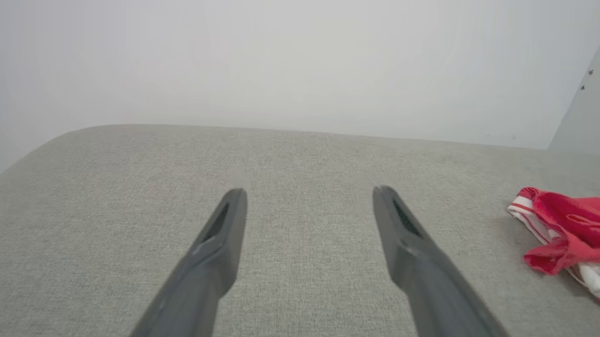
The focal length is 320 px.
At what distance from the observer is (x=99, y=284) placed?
0.247 m

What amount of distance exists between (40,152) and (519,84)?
90.8 centimetres

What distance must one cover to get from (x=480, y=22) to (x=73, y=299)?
762mm

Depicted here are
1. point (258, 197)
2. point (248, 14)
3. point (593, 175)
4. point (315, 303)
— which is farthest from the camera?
point (248, 14)

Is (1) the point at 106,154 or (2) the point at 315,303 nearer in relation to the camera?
(2) the point at 315,303

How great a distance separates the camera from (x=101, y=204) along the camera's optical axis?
32.6 cm

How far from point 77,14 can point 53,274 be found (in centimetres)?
53.5

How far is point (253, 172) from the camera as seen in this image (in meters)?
0.386

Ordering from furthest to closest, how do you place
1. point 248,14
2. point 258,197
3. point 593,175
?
point 248,14 > point 593,175 > point 258,197

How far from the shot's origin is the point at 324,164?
1.340ft

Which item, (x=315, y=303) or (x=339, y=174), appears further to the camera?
(x=339, y=174)

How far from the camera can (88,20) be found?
58.1cm

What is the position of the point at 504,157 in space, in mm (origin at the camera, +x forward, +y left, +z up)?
(470, -312, 17)

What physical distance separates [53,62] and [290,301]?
0.679 m

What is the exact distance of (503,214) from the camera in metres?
0.339

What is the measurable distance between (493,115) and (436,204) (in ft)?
1.698

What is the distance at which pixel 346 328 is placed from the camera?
0.749ft

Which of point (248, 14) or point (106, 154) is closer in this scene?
point (106, 154)

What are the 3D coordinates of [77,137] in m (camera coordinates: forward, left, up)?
(0.476, 0.330, 0.046)

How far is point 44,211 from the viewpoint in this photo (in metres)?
0.319

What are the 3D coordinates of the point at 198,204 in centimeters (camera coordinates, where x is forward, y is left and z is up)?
(32.8, 10.2, -3.6)

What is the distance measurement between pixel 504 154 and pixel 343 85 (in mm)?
334

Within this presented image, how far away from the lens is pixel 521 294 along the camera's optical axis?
0.257m
